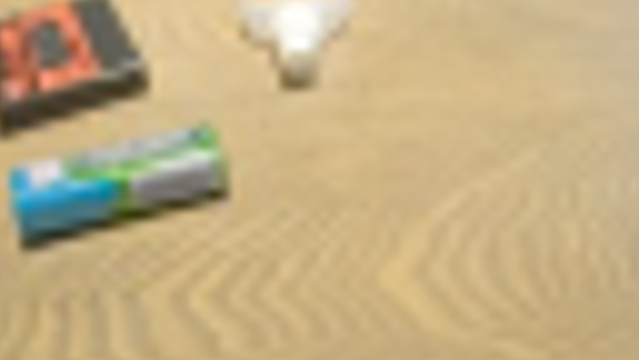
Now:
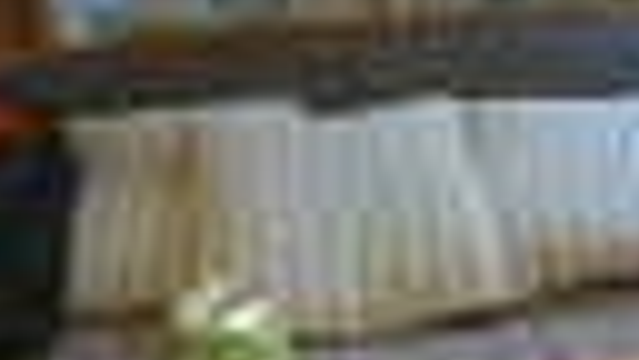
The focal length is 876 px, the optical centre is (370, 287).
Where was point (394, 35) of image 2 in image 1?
out of view
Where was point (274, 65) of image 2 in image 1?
out of view
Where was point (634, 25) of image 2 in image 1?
out of view
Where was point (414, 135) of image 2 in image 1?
out of view
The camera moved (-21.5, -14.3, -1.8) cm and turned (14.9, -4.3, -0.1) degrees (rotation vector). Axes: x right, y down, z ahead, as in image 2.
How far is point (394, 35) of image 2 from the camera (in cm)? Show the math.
In image 1: out of view, so can't triangulate
Depth by eye ~ 147.0 cm
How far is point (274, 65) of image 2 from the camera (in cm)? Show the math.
In image 1: out of view, so can't triangulate
Depth by eye ~ 149.3 cm
